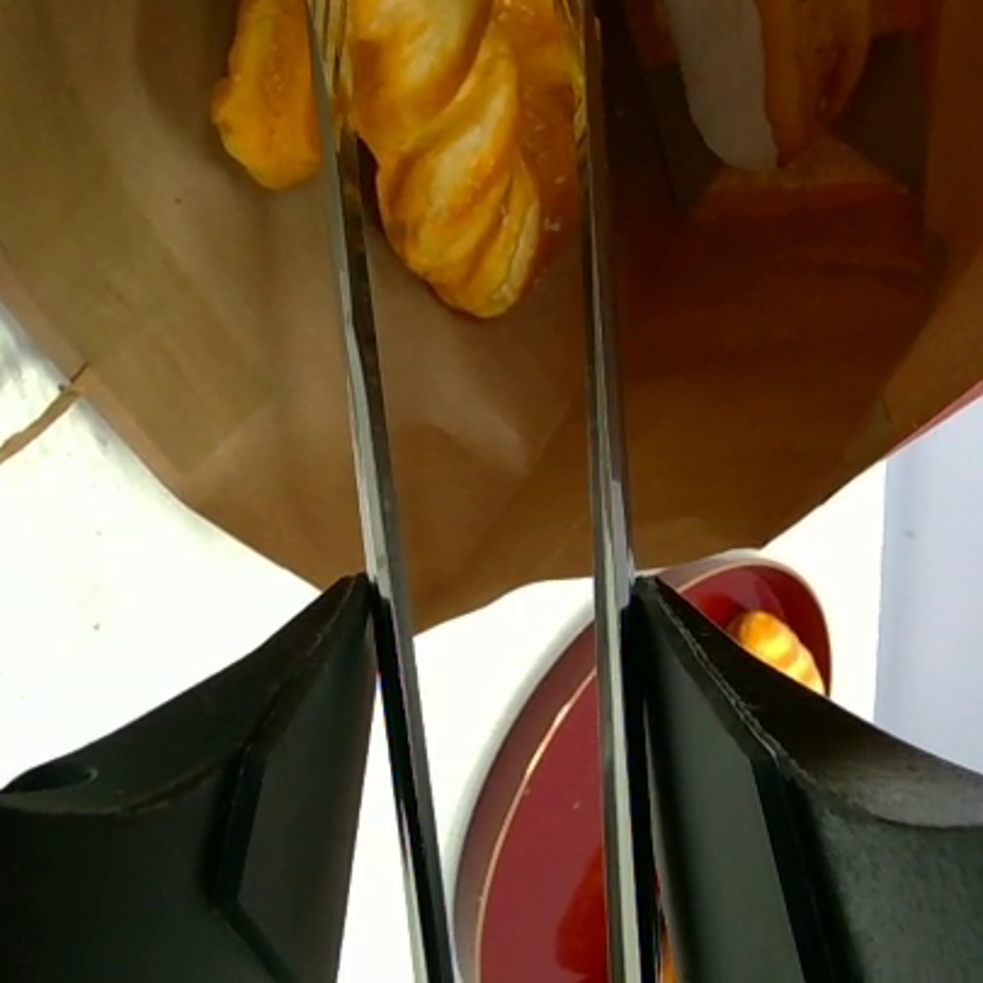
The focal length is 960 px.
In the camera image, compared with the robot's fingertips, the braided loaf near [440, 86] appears higher.
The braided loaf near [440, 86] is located 14 centimetres from the end effector's fingertips.
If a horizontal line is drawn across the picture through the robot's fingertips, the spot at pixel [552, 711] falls below it.
